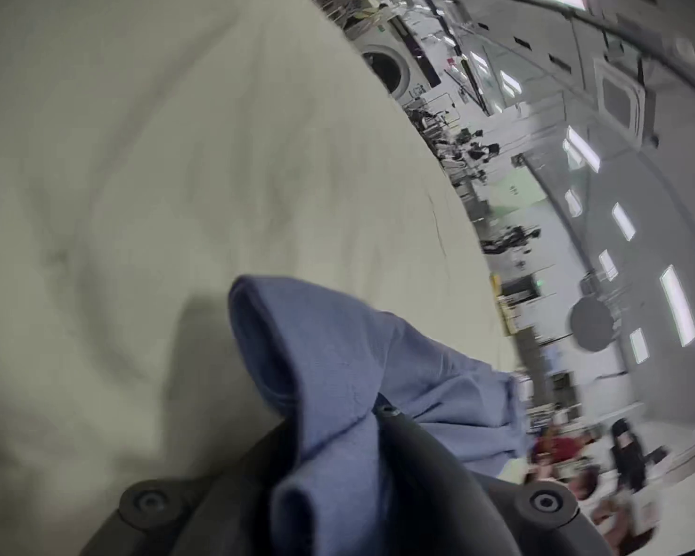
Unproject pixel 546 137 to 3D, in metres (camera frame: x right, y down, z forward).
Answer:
(5.589, -3.952, 5.438)

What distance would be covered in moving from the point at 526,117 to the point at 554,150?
5.052 ft

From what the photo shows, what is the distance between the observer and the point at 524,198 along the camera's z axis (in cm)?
464.8

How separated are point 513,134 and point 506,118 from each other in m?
0.484

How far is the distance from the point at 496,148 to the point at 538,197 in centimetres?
139.7

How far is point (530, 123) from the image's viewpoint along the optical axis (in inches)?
205.30

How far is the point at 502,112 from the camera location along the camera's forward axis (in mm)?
5549

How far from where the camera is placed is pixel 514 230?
161.85 inches

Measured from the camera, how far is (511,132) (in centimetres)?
553.9

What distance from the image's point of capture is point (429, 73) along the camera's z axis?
137.1 cm

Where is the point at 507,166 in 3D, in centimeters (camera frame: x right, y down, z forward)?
(460.9, -322.6, 637.7)

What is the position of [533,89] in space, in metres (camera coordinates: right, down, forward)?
(5.641, -5.728, 5.459)

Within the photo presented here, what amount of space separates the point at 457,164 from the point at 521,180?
1.790m

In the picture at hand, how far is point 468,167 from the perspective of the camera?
14.947ft

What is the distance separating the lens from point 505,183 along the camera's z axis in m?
5.063

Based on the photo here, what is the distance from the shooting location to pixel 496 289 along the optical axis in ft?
3.341

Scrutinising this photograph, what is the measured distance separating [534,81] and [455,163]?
529.1cm
